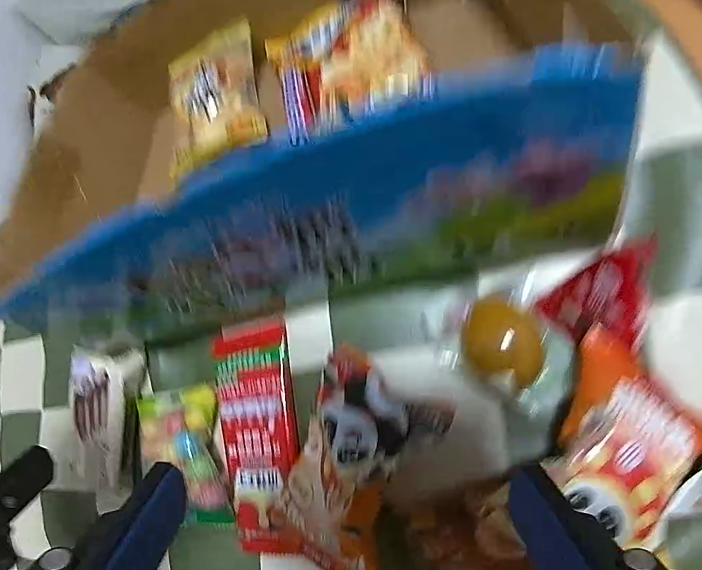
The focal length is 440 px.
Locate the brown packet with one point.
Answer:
(474, 567)

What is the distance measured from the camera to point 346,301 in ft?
0.733

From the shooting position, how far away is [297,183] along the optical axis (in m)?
0.134

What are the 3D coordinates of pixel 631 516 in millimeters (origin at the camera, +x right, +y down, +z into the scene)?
(102, 79, 118)

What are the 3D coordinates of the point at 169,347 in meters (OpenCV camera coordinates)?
(-0.119, 0.039, 0.272)

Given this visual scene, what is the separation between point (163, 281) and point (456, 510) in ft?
0.553

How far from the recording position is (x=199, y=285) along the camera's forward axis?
0.196 m

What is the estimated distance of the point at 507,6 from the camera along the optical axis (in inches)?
8.26

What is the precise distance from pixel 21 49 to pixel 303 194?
5.636 ft

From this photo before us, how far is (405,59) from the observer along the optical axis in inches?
9.18

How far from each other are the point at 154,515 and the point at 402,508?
0.448ft

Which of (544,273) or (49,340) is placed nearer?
(544,273)

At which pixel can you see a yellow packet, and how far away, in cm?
[216,87], 29.3 cm

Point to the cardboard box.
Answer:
[78, 162]

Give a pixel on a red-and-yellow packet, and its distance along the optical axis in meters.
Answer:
(356, 54), 0.237 meters

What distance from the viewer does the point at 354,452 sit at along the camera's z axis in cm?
19.7

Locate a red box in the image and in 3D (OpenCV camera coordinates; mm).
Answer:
[254, 425], at (-53, 76, 229)

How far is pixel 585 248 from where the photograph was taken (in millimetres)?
187

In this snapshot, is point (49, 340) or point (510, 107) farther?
point (49, 340)

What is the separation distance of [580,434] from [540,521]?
0.073 meters

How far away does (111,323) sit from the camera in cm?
22.7

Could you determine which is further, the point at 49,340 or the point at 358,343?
the point at 49,340
